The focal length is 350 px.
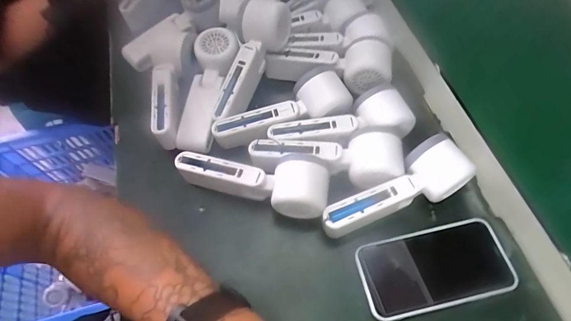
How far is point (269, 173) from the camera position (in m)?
0.37

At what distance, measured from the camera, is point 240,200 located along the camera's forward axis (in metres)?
0.39

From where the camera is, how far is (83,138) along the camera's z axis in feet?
2.70

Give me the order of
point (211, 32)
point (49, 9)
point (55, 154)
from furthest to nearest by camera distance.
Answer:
point (55, 154), point (49, 9), point (211, 32)

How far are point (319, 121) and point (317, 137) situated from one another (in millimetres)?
21

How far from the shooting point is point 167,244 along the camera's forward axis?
0.29m

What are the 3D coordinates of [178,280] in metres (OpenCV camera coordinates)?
(-0.082, 0.092, 0.266)

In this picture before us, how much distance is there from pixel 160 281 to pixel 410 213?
261mm

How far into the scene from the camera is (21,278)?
783 mm

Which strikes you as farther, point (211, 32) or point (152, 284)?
point (211, 32)

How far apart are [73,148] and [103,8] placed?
0.48 meters

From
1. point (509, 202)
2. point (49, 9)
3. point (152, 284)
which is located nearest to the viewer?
point (152, 284)

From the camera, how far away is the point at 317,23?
0.47m

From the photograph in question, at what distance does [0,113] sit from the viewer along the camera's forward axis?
3.579ft

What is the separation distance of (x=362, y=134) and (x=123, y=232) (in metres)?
0.25

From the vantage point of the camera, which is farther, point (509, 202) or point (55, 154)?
point (55, 154)

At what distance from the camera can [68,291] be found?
2.772ft

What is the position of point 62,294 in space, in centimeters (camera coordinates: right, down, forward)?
(-54.2, 32.7, 84.3)

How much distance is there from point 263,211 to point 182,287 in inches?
5.50

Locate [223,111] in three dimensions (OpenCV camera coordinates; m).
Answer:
(-0.072, -0.057, 0.402)

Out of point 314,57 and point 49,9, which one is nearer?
point 314,57

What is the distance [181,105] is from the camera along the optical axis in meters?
0.42

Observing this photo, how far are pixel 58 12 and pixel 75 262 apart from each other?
16.87 inches
